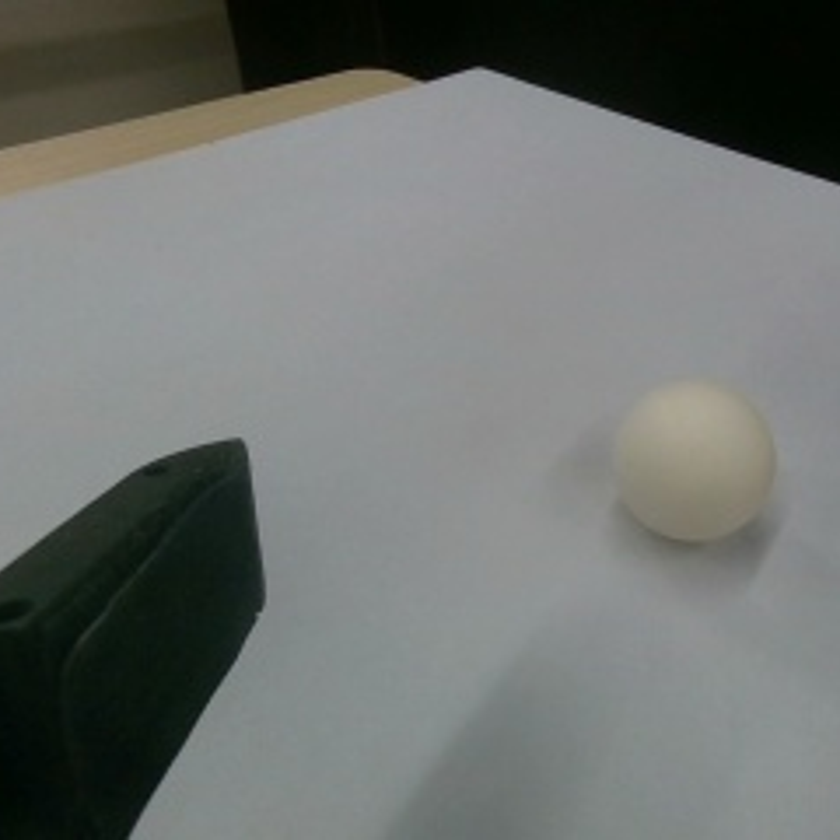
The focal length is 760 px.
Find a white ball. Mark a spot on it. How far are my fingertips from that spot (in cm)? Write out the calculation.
Where the fingertips would meet: at (600, 471), depth ~ 11.4 cm
White ball: at (698, 460), depth ~ 17.6 cm
Forward = object depth - fingertip depth = 17.6 - 11.4 = 6.2 cm
Right of the fingertips ~ 2.8 cm
Down from the fingertips ~ 0.2 cm
Total distance = sqrt(forward**2 + right**2 + down**2) = sqrt(6.2**2 + 2.8**2 + 0.2**2) = 6.8 cm
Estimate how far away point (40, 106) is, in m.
1.33
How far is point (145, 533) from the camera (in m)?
0.07
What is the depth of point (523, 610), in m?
0.18
